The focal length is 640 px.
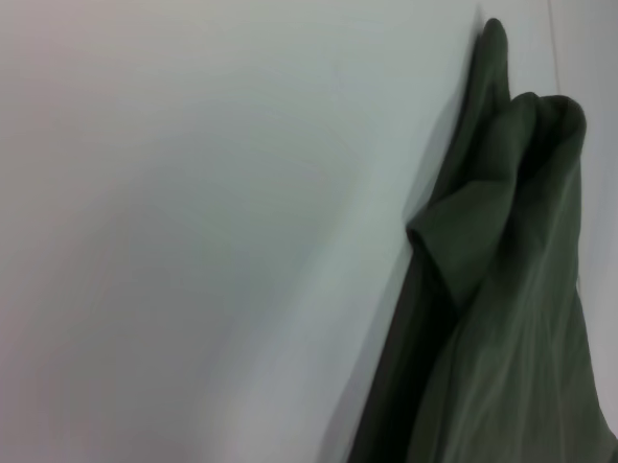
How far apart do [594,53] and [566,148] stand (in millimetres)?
322

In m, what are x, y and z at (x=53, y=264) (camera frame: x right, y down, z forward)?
(-0.041, 0.005, 0.103)

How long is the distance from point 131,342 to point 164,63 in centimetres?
5.3

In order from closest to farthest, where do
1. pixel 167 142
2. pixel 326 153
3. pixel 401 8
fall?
1. pixel 167 142
2. pixel 326 153
3. pixel 401 8

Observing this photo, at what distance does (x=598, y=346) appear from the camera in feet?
2.239

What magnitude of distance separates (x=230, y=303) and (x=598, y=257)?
590mm

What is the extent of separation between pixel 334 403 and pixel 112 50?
11.8cm

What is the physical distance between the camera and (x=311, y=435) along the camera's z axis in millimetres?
175

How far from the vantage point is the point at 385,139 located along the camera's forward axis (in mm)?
208

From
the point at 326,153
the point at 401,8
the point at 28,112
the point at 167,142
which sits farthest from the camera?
the point at 401,8

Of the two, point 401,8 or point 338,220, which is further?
point 401,8

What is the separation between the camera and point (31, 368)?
0.328 ft

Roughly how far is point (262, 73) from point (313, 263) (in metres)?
0.052

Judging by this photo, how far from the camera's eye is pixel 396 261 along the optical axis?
221 millimetres

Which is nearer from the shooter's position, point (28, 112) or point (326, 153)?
point (28, 112)

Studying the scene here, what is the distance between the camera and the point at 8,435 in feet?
0.318

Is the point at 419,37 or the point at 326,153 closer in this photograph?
the point at 326,153

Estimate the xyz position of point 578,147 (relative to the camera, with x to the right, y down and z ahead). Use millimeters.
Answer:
(120, -37, 286)

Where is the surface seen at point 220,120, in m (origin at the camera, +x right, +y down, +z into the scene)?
(-0.019, -0.024, 0.136)

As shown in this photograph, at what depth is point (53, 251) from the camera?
0.336 ft

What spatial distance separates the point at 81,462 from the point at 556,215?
21.6cm

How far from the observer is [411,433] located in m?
0.212

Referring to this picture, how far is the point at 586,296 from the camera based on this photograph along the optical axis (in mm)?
591
